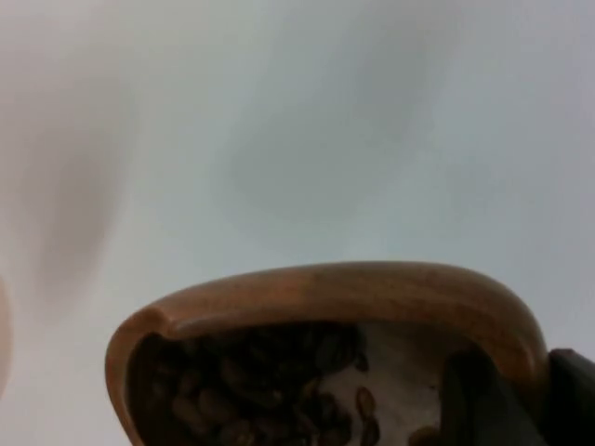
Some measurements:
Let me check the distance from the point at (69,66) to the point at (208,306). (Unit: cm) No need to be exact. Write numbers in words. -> twenty-eight centimetres
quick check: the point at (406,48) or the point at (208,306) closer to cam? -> the point at (208,306)
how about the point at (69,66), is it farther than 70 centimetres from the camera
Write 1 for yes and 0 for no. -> 0
